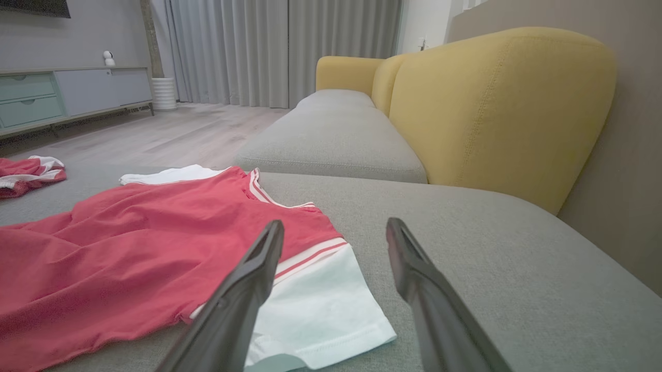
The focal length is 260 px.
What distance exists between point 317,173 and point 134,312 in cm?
54.0

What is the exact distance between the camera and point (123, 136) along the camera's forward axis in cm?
203.4

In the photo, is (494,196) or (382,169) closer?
(494,196)

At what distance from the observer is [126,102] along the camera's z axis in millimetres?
2401

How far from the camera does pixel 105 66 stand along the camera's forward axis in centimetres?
210.4

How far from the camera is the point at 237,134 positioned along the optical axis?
2279 millimetres

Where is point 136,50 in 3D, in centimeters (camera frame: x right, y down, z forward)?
(-226.5, -180.9, 285.5)

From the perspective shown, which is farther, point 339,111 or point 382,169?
point 339,111

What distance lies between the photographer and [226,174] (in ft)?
1.361

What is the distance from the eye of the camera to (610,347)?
20.2cm

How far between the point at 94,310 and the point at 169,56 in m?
4.442

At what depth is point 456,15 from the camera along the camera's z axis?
4.795ft

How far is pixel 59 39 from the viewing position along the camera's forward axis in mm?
2016

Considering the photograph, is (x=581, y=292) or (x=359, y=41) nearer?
(x=581, y=292)

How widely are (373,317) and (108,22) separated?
378.1 centimetres

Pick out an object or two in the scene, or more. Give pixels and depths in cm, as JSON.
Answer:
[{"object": "garment", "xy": [129, 248], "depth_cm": 22.7}]

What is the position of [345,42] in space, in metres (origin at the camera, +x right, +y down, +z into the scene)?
(0.188, -2.176, 3.349)

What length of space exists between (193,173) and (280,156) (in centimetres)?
27.8
